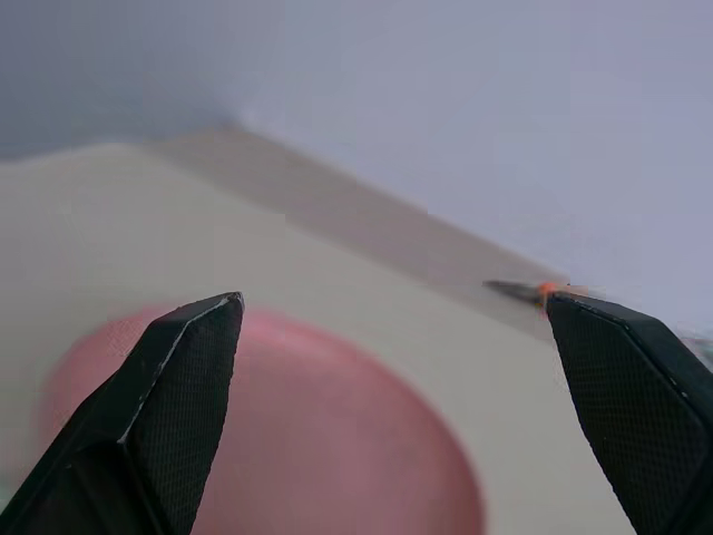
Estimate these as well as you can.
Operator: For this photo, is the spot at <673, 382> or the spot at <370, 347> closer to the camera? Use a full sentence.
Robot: Looking at the spot at <673, 382> and the spot at <370, 347>, the camera sits closer to the spot at <673, 382>.
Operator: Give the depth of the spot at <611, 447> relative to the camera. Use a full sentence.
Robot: From the lens, the spot at <611, 447> is about 7.5 cm away.
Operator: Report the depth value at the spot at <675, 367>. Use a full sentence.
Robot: Looking through the camera, the spot at <675, 367> is about 6.4 cm away.
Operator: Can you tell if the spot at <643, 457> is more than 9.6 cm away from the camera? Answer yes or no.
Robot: No
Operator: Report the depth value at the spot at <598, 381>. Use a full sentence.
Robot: The spot at <598, 381> sits 7.9 cm from the camera.
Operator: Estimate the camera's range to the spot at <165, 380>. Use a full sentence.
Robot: The depth at the spot at <165, 380> is 6.4 cm.
